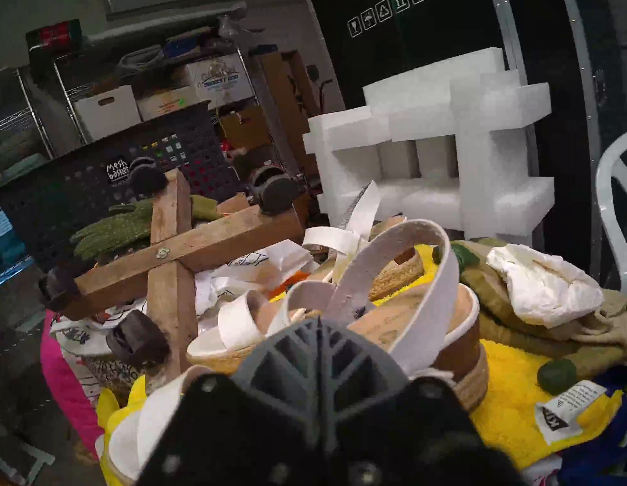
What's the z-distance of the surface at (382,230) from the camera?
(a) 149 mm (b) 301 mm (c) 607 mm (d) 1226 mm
b

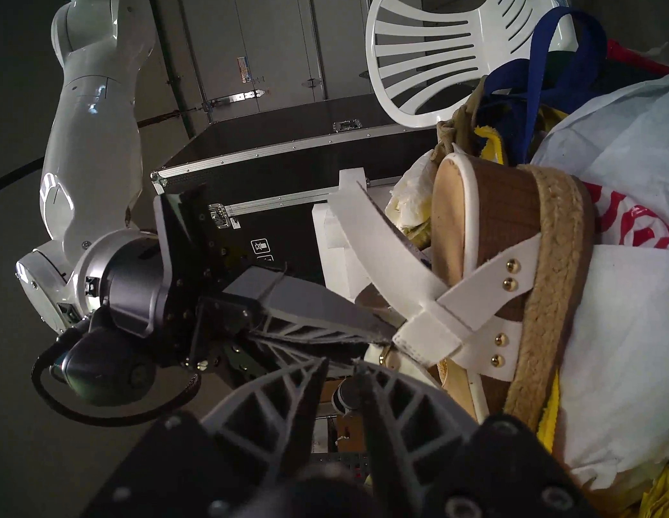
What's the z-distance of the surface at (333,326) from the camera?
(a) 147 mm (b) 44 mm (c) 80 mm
a

